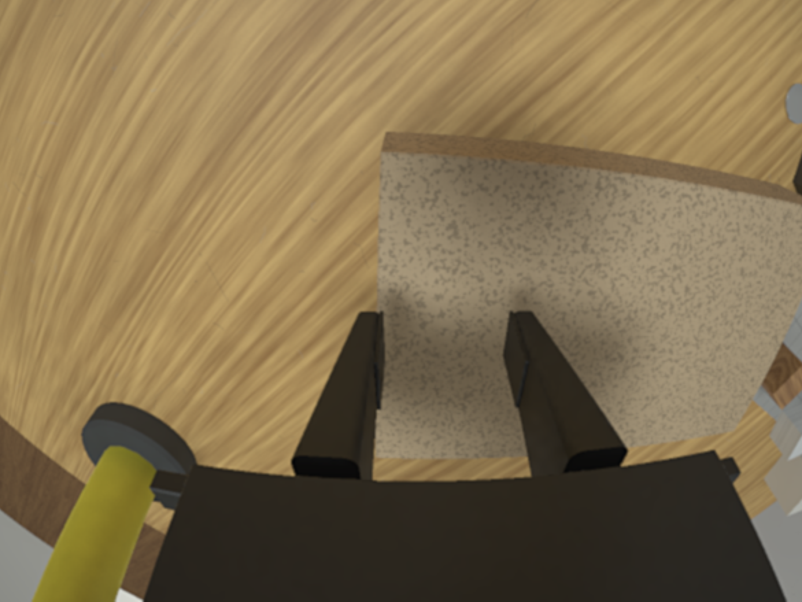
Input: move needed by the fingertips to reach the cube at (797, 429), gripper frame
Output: Shift 30.5 centimeters right, 15.2 centimeters down and 4.5 centimeters forward.
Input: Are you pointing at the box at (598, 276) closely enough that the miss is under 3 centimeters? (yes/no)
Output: No
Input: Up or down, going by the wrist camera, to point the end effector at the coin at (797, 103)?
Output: Shift up.
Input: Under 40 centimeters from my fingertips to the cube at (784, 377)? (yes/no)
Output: Yes
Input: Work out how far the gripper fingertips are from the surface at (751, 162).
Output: It's 19.1 centimeters.
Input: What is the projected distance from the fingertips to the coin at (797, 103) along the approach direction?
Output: Around 7.8 centimeters to go.
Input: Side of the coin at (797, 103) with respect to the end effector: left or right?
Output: Right!
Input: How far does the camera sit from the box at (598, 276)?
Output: It's roughly 15.6 centimeters from the lens.
